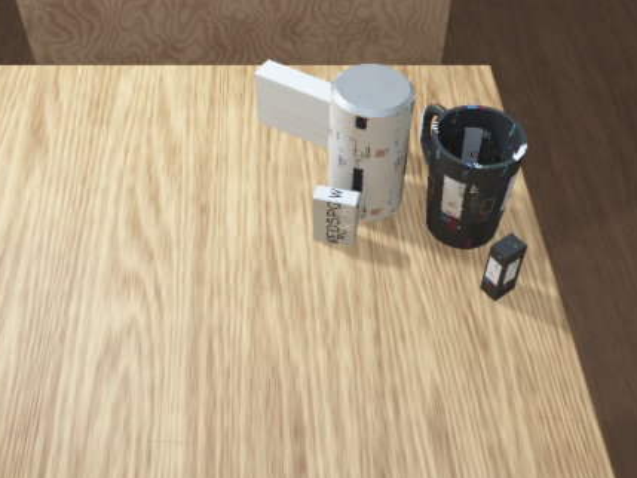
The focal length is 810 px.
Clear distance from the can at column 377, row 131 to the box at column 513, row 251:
4 inches
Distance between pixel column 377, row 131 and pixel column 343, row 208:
3 inches
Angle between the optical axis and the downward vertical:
42°
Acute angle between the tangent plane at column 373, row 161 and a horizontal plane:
90°
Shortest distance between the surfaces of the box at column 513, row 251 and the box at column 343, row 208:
4 inches
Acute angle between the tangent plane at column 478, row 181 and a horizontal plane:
87°
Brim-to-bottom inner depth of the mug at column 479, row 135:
4 inches
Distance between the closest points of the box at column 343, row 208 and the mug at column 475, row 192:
2 inches
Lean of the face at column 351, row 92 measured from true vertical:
89°
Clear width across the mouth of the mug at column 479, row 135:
3 inches
